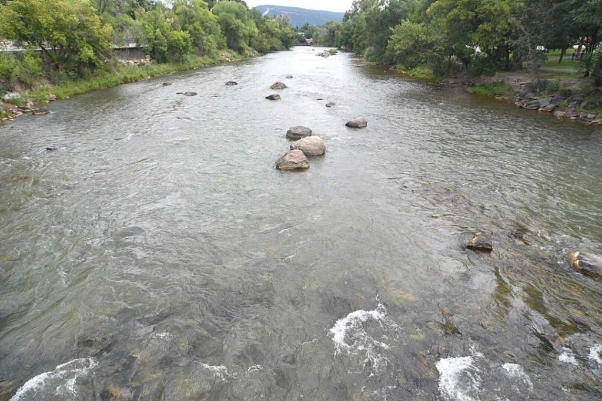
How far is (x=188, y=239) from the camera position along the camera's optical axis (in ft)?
40.2

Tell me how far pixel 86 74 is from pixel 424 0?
2196 inches

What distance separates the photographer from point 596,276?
10062 millimetres

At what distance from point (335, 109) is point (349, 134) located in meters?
8.24

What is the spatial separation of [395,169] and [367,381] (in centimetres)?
1309

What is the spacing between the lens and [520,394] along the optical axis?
690 centimetres

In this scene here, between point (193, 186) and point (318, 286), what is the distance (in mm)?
9343

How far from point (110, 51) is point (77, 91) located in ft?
33.9

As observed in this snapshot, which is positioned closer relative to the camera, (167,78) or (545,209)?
(545,209)

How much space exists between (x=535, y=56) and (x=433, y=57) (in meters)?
16.5

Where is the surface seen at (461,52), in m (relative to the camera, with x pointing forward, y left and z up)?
(42.91, -20.72, 19.09)

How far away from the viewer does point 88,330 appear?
8.38 m

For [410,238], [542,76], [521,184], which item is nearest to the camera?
[410,238]

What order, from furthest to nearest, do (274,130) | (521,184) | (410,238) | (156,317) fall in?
(274,130) → (521,184) → (410,238) → (156,317)

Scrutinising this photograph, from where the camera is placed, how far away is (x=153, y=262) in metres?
11.0

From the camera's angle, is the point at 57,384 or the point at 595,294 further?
the point at 595,294

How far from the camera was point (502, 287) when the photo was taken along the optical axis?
9.73 metres

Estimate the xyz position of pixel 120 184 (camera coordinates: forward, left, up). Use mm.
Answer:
(16500, 8928, 816)

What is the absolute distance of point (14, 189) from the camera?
616 inches

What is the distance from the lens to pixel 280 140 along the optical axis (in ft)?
75.7

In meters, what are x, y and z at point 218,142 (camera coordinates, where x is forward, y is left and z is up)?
(22.77, 5.65, 3.94)

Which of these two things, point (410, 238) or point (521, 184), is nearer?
point (410, 238)

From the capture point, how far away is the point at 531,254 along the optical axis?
11117 millimetres
